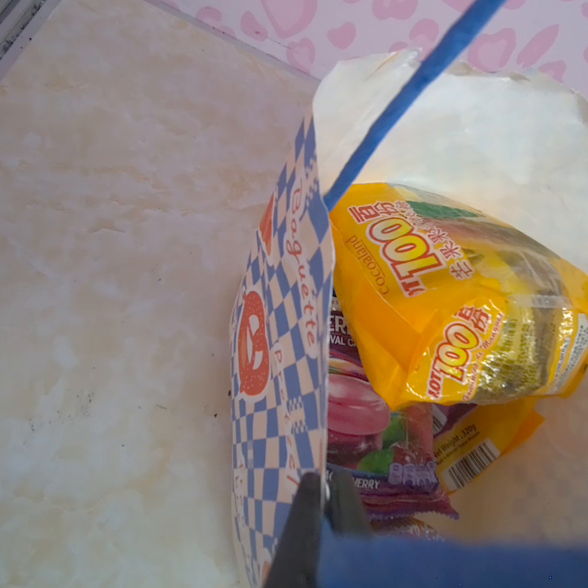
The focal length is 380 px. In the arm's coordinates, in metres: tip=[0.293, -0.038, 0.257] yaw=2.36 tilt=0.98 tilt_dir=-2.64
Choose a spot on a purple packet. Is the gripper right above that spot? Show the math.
Purple packet: pixel (372, 441)
Where the gripper would land: (259, 488)
Error right in the picture: about 0.079 m
Error up in the picture: about 0.020 m
Picture right, in the arm's axes = (cos(yaw), sin(yaw)) = (cos(2.36), sin(2.36)) = (-0.710, 0.704)
Picture up, in the arm's axes = (-sin(yaw), cos(yaw)) = (-0.704, -0.710)
Move = error right * picture right + error up * picture up = 0.079 * (-0.710, 0.704) + 0.020 * (-0.704, -0.710) = (-0.070, 0.041) m
Target = tip + move = (0.293, -0.038) + (-0.070, 0.041) = (0.223, 0.003) m
Length of the move = sqrt((-0.070)^2 + 0.041^2) = 0.081 m
Lined up (within 0.02 m)? 0.081 >= 0.02, so no
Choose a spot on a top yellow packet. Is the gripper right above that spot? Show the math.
Top yellow packet: pixel (471, 300)
Where the gripper would land: (259, 488)
Error right in the picture: about 0.089 m
Error up in the picture: about 0.072 m
Picture right, in the arm's axes = (cos(yaw), sin(yaw)) = (cos(2.36), sin(2.36)) = (-0.710, 0.704)
Picture up, in the arm's axes = (-sin(yaw), cos(yaw)) = (-0.704, -0.710)
Move = error right * picture right + error up * picture up = 0.089 * (-0.710, 0.704) + 0.072 * (-0.704, -0.710) = (-0.114, 0.012) m
Target = tip + move = (0.293, -0.038) + (-0.114, 0.012) = (0.179, -0.026) m
Length of the move = sqrt((-0.114)^2 + 0.012^2) = 0.115 m
Lined up (within 0.02 m)? 0.115 >= 0.02, so no
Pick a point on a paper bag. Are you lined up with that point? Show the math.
Paper bag: pixel (527, 142)
Where the gripper would land: (259, 488)
Error right in the picture: about 0.139 m
Error up in the picture: about 0.170 m
Picture right, in the arm's axes = (cos(yaw), sin(yaw)) = (cos(2.36), sin(2.36)) = (-0.710, 0.704)
Picture up, in the arm's axes = (-sin(yaw), cos(yaw)) = (-0.704, -0.710)
Move = error right * picture right + error up * picture up = 0.139 * (-0.710, 0.704) + 0.170 * (-0.704, -0.710) = (-0.218, -0.023) m
Target = tip + move = (0.293, -0.038) + (-0.218, -0.023) = (0.075, -0.061) m
Length of the move = sqrt((-0.218)^2 + (-0.023)^2) = 0.219 m
Lined up (within 0.02 m)? 0.219 >= 0.02, so no
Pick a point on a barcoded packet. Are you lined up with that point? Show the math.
Barcoded packet: pixel (476, 453)
Where the gripper would land: (259, 488)
Error right in the picture: about 0.182 m
Error up in the picture: about 0.016 m
Picture right, in the arm's axes = (cos(yaw), sin(yaw)) = (cos(2.36), sin(2.36)) = (-0.710, 0.704)
Picture up, in the arm's axes = (-sin(yaw), cos(yaw)) = (-0.704, -0.710)
Move = error right * picture right + error up * picture up = 0.182 * (-0.710, 0.704) + 0.016 * (-0.704, -0.710) = (-0.140, 0.117) m
Target = tip + move = (0.293, -0.038) + (-0.140, 0.117) = (0.153, 0.079) m
Length of the move = sqrt((-0.140)^2 + 0.117^2) = 0.182 m
Lined up (within 0.02 m)? 0.182 >= 0.02, so no
